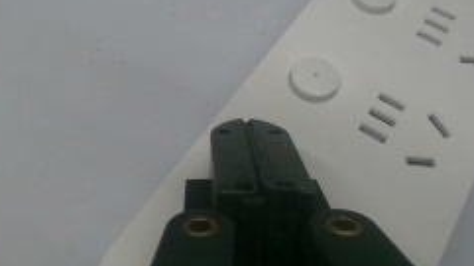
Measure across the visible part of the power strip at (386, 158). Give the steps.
Physical size ≈ 6.9 cm
Endpoints: (265, 59), (457, 216)
Apparent size = sqrt((457 - 265)^2 + (216 - 59)^2) = 248 px
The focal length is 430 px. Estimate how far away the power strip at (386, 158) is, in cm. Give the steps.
Depth = focal length * physical size / apparent size = 430 * 6.9 / 248 = 12.0 cm
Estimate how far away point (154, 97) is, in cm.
16.2
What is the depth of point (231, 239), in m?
0.07
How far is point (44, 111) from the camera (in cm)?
15.8
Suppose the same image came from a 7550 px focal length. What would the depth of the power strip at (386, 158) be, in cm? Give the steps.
Depth = focal length * physical size / apparent size = 7550 * 6.9 / 248 = 210.1 cm
